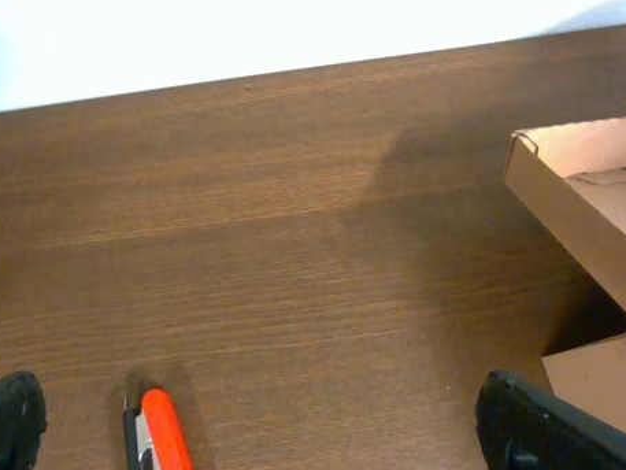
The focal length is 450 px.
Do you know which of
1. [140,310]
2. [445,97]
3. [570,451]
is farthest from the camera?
[445,97]

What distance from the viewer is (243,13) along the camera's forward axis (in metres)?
0.36

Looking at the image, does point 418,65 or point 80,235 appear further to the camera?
point 418,65

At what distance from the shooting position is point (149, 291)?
1.083 ft

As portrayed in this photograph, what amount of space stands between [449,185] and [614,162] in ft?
0.37

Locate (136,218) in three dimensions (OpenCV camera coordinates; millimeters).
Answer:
(-146, -14, 354)

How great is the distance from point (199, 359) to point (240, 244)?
0.09 meters

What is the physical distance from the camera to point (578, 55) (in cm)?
44.8

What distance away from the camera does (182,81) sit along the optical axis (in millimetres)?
408

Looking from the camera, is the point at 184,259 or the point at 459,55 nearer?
the point at 184,259

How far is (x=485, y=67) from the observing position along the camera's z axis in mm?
436

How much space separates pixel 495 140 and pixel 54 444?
0.42 metres

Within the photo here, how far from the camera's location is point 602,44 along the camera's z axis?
1.492 feet

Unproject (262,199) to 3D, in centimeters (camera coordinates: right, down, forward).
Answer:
(-4.3, -2.9, 36.7)

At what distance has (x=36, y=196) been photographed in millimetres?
356

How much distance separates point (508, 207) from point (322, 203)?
0.15 metres

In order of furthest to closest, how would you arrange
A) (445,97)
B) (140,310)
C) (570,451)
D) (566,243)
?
(445,97) → (140,310) → (566,243) → (570,451)

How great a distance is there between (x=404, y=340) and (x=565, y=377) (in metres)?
0.10

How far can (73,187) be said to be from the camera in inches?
14.25

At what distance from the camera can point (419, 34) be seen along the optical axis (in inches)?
16.58

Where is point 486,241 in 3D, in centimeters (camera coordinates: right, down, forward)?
(13.4, 0.5, 36.3)

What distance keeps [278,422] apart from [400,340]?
0.10 m

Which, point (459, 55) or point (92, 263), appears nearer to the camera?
point (92, 263)
